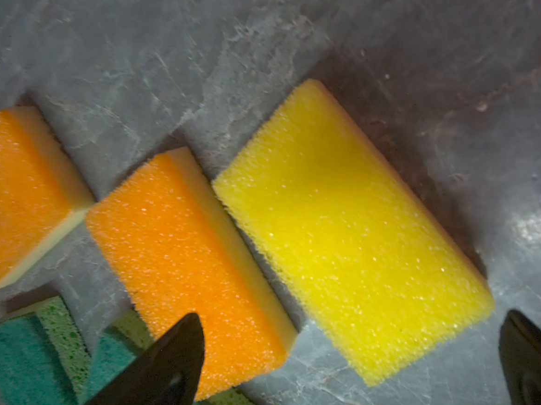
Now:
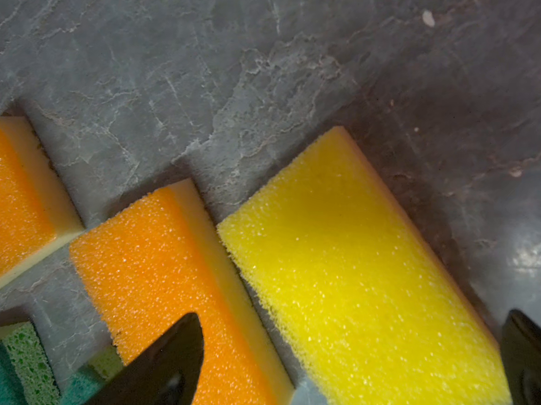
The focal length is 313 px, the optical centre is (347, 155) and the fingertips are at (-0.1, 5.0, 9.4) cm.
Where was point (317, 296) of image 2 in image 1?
[306, 237]
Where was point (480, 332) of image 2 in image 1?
[454, 255]
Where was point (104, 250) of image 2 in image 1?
[116, 217]
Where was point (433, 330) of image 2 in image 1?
[412, 256]
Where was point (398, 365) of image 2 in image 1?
[383, 292]
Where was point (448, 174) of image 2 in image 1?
[419, 115]
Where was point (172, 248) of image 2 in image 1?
[174, 208]
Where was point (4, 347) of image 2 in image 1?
[38, 318]
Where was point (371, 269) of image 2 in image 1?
[351, 206]
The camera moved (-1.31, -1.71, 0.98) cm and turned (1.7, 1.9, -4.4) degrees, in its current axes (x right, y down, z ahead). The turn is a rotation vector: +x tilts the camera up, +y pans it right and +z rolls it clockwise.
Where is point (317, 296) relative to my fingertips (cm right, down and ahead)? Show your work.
In image 1: (306, 237)
Lens distortion: small
Without the rotation = (306, 237) rotated by (-1.7, -1.9, 4.4) degrees = (288, 244)
Disparity in y = 244 - 296 = -52 px
Pixels from centre = 244 - 155 = 89 px
Depth = (focal length * move down - pixels from centre * move ahead) / disparity = (313 * (-1.71) - 89 * 0.98) / (-52) = (-535.23 - 87.22) / (-52) = -622.45 / (-52) = 12.0 cm
Right of the camera ~ -1.2 cm
Down from the camera ~ 5.1 cm
From the fingertips = (right, down, depth) - fingertips = (-1.2, 5.1, 12.0) - (-0.1, 5.0, 9.4) = (-1.1, 0.1, 2.6) cm
If I closed now, would that point be between the fingertips? no
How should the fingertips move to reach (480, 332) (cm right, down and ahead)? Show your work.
In image 1: (454, 255)
Lens distortion: small
Without the rotation = (454, 255) rotated by (-1.7, -1.9, 4.4) degrees = (435, 272)
Disparity in y = 272 - 332 = -60 px
Pixels from centre = 272 - 155 = 117 px
Depth = (focal length * move down - pixels from centre * move ahead) / disparity = (313 * (-1.71) - 117 * 0.98) / (-60) = (-535.23 - 114.66) / (-60) = -649.89 / (-60) = 10.8 cm
Right of the camera ~ 4.6 cm
Down from the camera ~ 5.8 cm
From the fingertips = (right, down, depth) - fingertips = (4.6, 5.8, 10.8) - (-0.1, 5.0, 9.4) = (4.7, 0.8, 1.4) cm
If I closed now, would that point be between the fingertips? maybe
